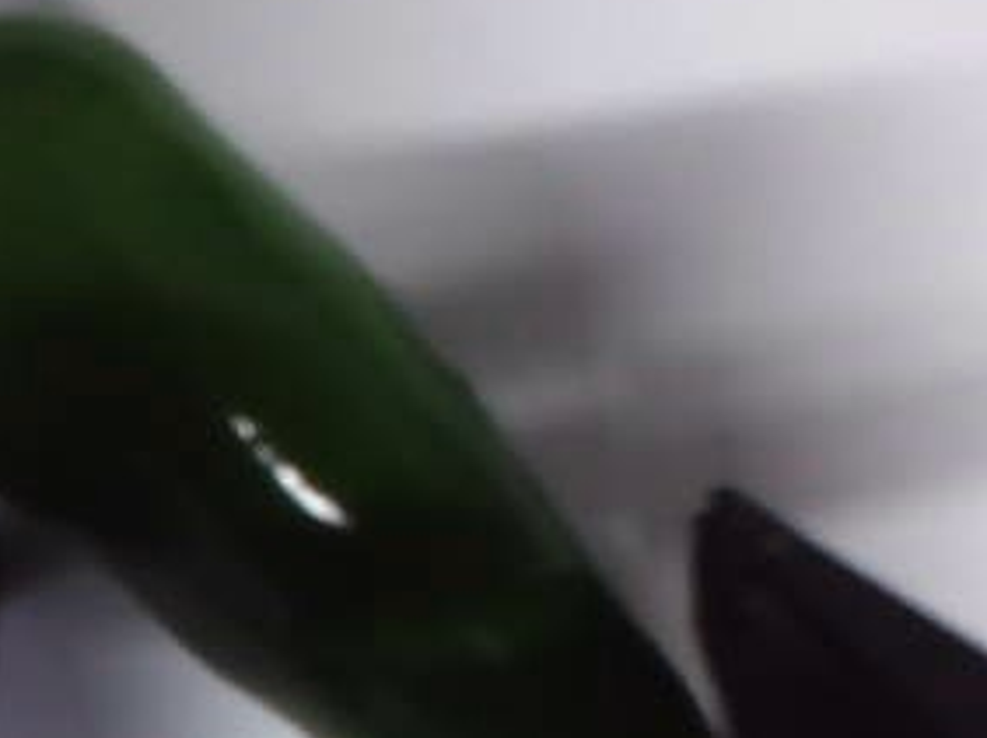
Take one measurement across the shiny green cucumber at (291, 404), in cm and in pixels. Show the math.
Real size ≈ 3.0 cm
Endpoints: (122, 581), (392, 301)
Apparent size = √((392 - 122)² + (581 - 301)²) = 389 px
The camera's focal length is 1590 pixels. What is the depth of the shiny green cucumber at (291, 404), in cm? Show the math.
Distance = focal length × real size / apparent size = 1590 × 3.0 / 389 = 12.3 cm
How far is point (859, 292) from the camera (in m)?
0.162
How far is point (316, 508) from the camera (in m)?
0.119
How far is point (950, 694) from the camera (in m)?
0.095
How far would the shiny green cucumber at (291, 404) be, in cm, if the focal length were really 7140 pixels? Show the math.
Distance = focal length × real size / apparent size = 7140 × 3.0 / 389 = 55.1 cm
